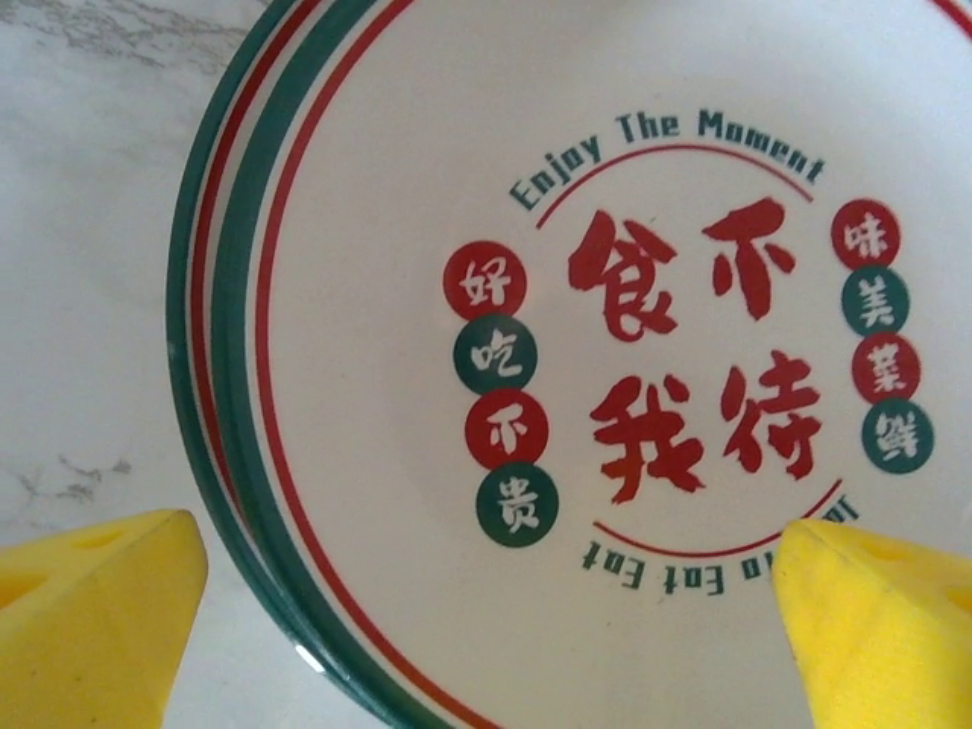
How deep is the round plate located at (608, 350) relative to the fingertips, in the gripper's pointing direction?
about 3.8 cm
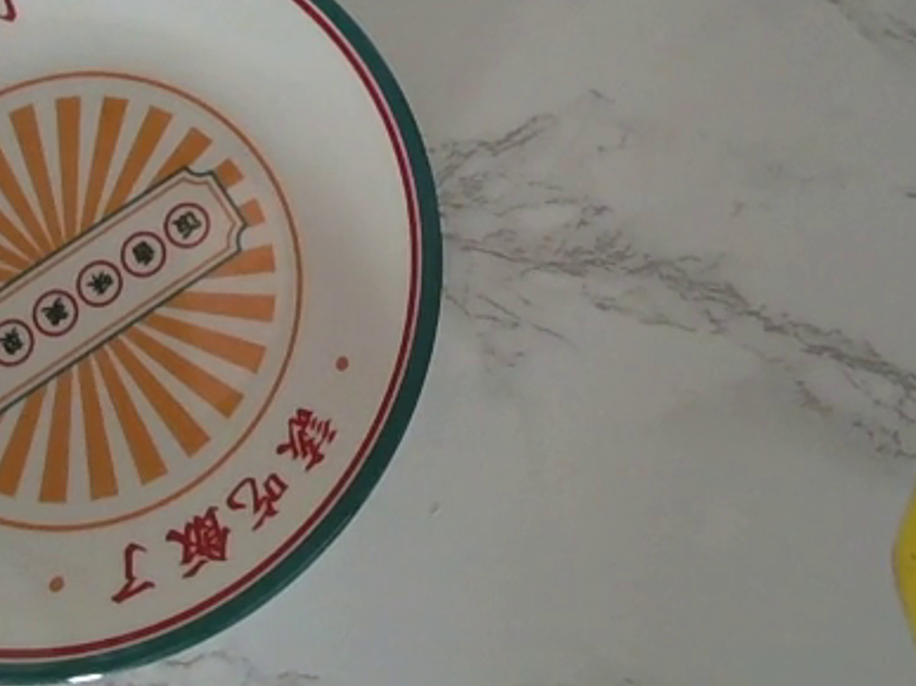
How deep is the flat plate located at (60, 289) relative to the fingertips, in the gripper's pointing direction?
about 14.0 cm
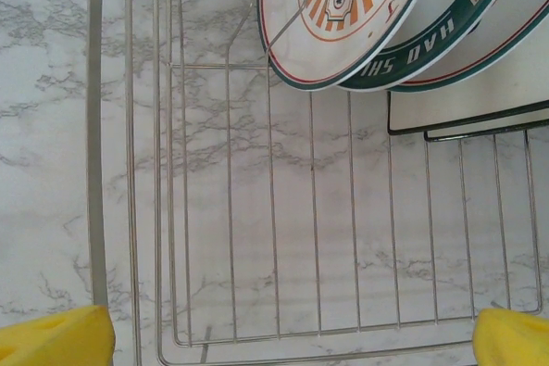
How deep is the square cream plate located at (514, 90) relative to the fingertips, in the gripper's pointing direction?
about 14.1 cm
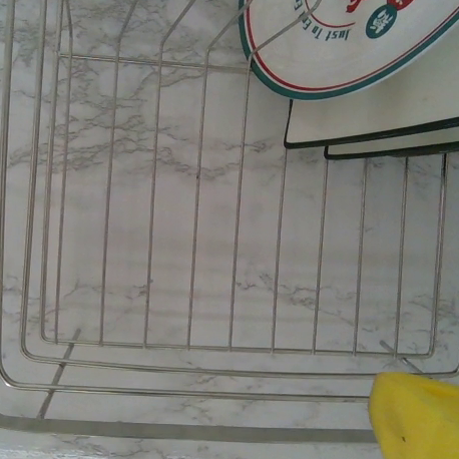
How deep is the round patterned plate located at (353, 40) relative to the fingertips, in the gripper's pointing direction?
about 17.3 cm
